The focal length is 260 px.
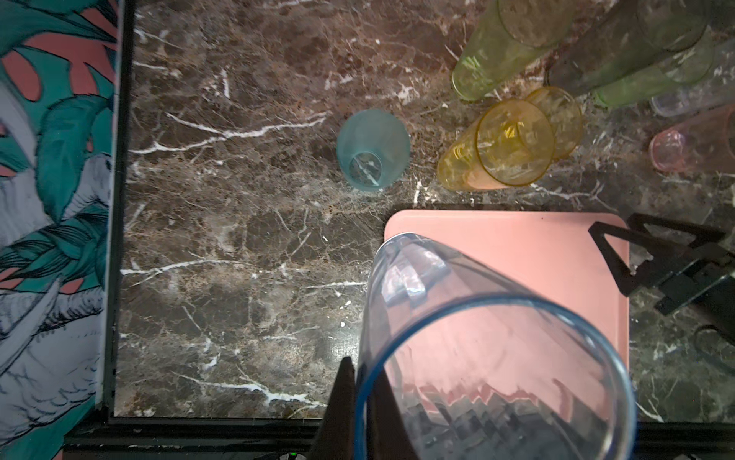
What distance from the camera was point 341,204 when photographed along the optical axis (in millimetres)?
387

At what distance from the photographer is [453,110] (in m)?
0.399

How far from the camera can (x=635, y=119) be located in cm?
41.5

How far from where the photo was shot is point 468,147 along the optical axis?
0.275 metres

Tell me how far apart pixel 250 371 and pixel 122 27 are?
55.3cm

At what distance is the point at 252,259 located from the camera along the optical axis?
379 millimetres

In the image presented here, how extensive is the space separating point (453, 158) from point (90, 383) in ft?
2.025

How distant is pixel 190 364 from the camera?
0.373 m

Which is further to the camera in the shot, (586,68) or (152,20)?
(152,20)

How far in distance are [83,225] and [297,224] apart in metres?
0.306

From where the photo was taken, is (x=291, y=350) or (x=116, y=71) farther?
(x=116, y=71)

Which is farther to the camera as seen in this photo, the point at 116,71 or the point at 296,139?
the point at 116,71

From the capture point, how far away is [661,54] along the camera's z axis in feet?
0.906

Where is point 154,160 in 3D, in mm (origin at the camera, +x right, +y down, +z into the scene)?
(-297, -83, 372)

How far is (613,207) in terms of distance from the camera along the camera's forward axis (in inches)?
16.21

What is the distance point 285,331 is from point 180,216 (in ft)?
0.713

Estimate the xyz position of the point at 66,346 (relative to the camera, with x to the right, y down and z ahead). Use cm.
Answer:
(-40.6, 16.2, 35.7)
